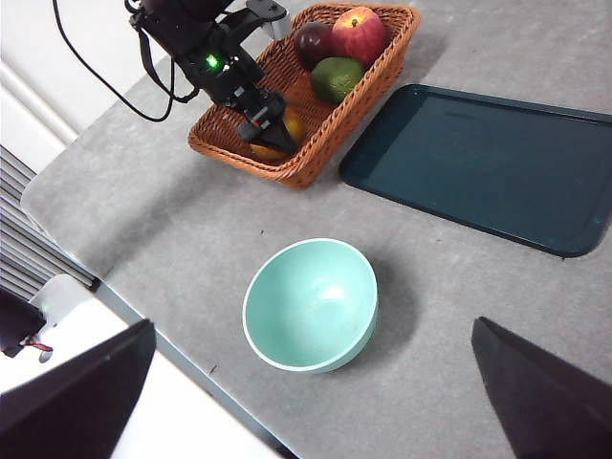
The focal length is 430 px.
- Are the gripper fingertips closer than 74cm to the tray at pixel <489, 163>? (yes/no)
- Yes
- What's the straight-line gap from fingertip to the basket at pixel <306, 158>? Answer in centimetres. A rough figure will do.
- 35cm
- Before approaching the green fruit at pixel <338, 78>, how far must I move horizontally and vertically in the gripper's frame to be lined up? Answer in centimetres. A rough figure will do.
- 3cm to the right and 5cm up
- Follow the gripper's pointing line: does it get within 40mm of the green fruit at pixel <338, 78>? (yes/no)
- No
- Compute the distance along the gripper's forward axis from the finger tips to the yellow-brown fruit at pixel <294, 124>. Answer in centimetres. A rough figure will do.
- 42cm
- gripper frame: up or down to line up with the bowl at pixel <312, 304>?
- Down
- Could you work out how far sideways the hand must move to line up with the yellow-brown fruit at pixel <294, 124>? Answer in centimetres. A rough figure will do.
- 2cm to the left
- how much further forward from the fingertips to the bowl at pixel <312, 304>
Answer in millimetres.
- 258mm
